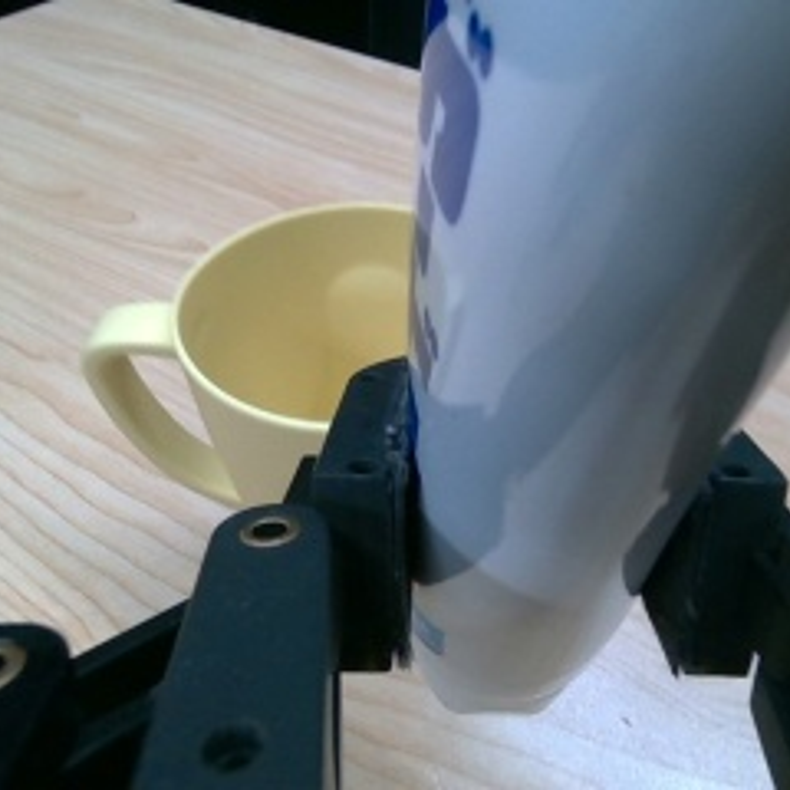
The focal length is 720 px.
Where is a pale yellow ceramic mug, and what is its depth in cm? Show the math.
Position in the image: (284, 317)
Edge pixels: (148, 458), (364, 205)
Span in the image = √((364 - 148)² + (458 - 205)²) = 333 px
Actual span ≈ 9.9 cm
Depth = focal length · actual span / span in the image = 720 · 9.9 / 333 = 21.4 cm
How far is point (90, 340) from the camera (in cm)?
18.4
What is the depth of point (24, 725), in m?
0.05
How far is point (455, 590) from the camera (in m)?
0.09
